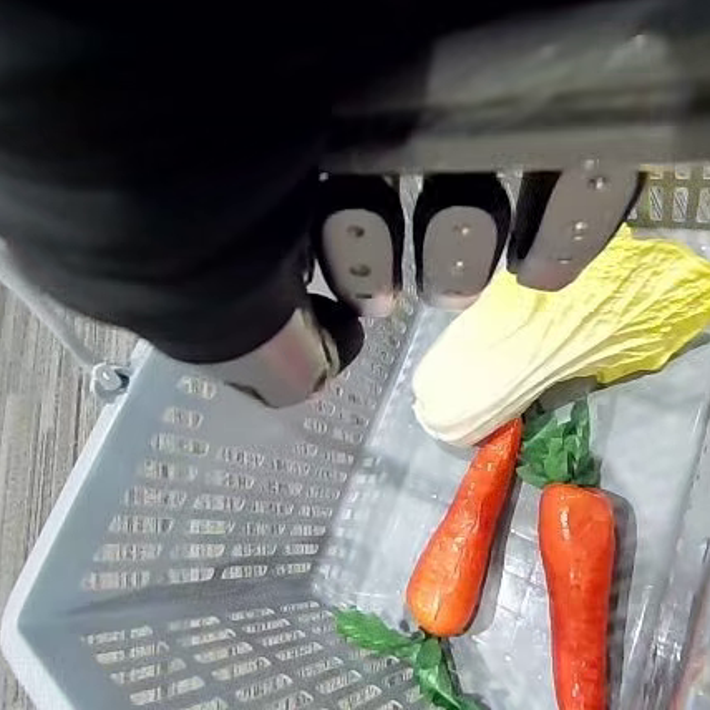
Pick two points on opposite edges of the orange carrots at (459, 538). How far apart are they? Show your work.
Real size ~ 12.0 cm
Edges: (432, 633), (489, 436)
Size in the image = sqrt((489 - 432)**2 + (633 - 436)**2) = 205 px
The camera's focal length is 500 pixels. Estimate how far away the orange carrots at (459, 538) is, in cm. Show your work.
Depth = focal length * real size / size in the image = 500 * 12.0 / 205 = 29.3 cm
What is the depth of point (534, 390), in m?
0.297
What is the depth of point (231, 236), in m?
0.064
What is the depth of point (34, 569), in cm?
21.9
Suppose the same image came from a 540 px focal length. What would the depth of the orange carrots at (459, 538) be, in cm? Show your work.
Depth = focal length * real size / size in the image = 540 * 12.0 / 205 = 31.6 cm
